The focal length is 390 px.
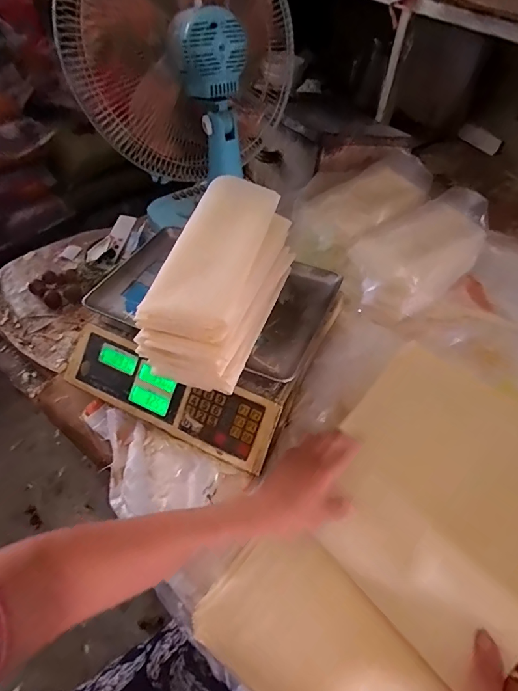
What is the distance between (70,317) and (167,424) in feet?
1.080

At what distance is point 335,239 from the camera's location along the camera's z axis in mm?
701

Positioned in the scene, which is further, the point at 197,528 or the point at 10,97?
the point at 10,97

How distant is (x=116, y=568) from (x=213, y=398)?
0.227 m

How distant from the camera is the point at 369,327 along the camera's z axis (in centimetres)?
66.0

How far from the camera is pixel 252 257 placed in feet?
1.563

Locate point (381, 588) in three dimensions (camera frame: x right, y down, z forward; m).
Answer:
(0.130, 0.258, 0.412)

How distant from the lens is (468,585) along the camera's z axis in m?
0.390

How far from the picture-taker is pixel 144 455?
21.10 inches

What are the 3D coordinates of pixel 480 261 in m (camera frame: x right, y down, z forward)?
(0.439, -0.167, 0.769)

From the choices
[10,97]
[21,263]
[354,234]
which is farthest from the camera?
[10,97]

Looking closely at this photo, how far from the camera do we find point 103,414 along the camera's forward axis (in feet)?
1.948

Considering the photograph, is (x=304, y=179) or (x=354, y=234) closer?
(x=354, y=234)

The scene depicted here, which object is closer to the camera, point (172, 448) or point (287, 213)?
point (172, 448)

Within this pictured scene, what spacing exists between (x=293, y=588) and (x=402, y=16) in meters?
1.080

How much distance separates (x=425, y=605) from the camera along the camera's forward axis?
0.396 meters

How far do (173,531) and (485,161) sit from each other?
1280 mm

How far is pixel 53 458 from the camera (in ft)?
3.307

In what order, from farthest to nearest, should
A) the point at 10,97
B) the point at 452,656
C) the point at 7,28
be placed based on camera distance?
the point at 10,97
the point at 7,28
the point at 452,656

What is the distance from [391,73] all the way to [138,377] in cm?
89.7

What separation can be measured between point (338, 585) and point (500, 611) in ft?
0.506

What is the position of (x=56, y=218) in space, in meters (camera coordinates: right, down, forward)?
(-0.798, -0.498, 1.527)

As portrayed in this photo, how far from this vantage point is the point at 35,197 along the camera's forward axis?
144.2cm
